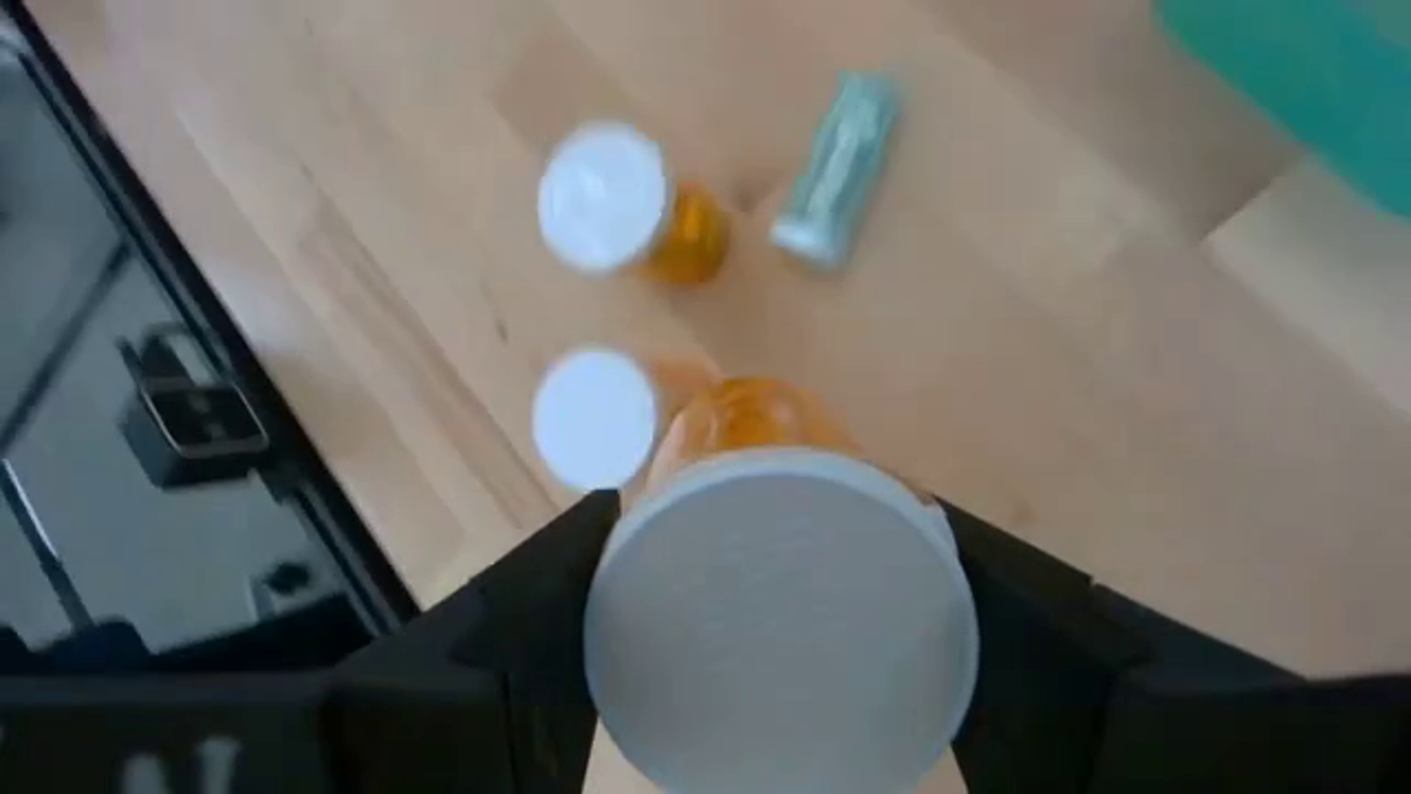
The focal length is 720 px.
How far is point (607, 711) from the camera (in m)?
0.083
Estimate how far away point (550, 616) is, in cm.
6.6
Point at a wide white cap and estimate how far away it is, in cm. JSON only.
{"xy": [605, 186], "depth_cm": 22.2}
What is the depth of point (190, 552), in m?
0.395
